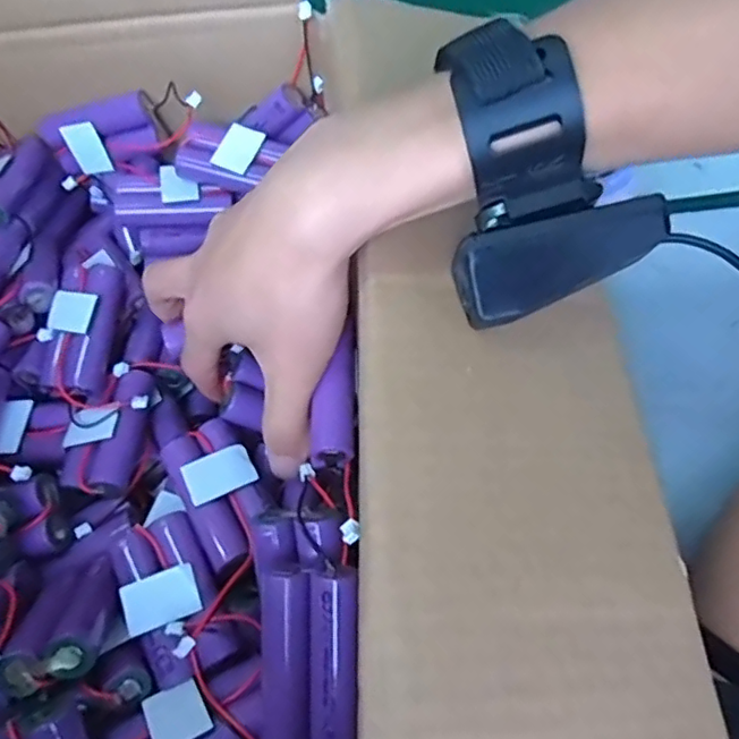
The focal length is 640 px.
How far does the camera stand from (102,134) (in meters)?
0.373

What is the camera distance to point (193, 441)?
0.994 ft

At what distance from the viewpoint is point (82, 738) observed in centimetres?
22.9

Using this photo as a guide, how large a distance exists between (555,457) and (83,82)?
335 mm

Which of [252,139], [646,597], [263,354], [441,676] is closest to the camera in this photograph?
[441,676]

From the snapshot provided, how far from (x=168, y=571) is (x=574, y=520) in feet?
0.556

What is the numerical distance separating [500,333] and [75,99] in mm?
300

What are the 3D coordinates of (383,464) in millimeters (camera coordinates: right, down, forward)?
(4, 30, 201)

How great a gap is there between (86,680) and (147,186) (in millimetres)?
260

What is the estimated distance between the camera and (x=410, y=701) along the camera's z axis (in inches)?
6.64

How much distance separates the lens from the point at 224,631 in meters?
0.261

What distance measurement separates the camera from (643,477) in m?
0.221

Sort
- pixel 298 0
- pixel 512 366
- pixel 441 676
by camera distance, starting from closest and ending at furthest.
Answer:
pixel 441 676
pixel 512 366
pixel 298 0

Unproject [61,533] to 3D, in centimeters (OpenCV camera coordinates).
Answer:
(-14.2, 7.6, 29.4)

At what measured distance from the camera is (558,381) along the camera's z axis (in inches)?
9.15

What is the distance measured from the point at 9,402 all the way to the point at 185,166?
16.0 cm

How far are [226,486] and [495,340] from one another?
138mm

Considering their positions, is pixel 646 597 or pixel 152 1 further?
pixel 152 1

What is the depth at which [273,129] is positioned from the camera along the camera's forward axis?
366 mm

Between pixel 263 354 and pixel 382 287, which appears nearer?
pixel 382 287

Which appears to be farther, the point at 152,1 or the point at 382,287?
the point at 152,1

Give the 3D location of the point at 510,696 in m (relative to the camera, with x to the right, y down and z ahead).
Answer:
(0.039, 0.090, 0.175)

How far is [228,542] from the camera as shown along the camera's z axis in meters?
0.281
